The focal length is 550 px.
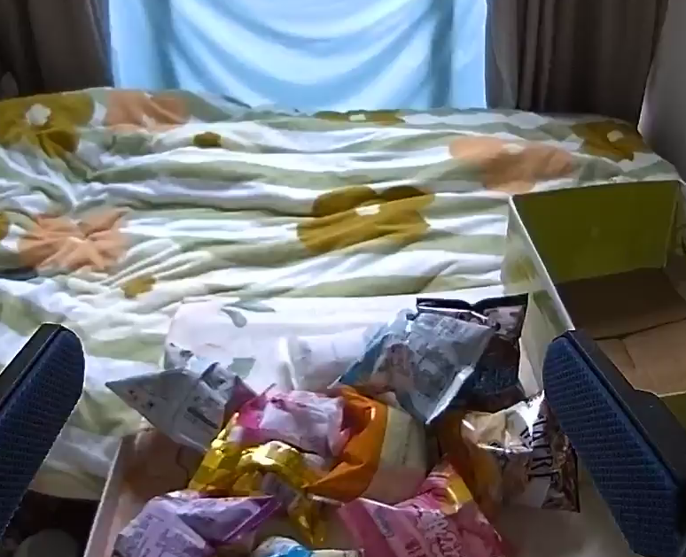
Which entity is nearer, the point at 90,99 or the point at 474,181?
the point at 474,181

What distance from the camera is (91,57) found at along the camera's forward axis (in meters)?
1.445

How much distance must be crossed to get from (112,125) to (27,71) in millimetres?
499

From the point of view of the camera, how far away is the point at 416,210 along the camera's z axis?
3.636 feet

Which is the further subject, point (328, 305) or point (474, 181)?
point (474, 181)

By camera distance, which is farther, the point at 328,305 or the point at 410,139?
the point at 410,139

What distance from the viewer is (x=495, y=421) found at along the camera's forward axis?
0.434 metres

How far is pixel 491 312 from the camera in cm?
51.8

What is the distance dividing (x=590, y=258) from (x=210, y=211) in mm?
790

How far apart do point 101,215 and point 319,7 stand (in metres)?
0.972

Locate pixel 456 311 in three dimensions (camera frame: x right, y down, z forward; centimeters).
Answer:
(11.1, 3.4, 52.9)

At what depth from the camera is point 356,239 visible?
3.412 feet

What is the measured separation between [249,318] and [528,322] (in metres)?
0.314

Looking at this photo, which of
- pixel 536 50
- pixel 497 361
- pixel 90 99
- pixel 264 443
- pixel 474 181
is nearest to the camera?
pixel 264 443

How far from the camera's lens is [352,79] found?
1.722 meters

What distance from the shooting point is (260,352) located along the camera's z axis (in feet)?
1.935

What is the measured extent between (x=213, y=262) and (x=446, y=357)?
0.649m

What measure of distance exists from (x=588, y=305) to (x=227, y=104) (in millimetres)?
1258

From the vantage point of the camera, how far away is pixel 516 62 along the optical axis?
1510 millimetres

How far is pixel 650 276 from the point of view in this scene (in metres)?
0.640

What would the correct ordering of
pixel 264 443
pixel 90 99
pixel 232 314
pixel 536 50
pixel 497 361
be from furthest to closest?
1. pixel 536 50
2. pixel 90 99
3. pixel 232 314
4. pixel 497 361
5. pixel 264 443

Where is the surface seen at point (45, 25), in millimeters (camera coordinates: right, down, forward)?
(-911, -738, 1352)

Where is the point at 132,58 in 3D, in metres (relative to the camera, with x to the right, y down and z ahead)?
(-0.719, -0.731, 1.647)
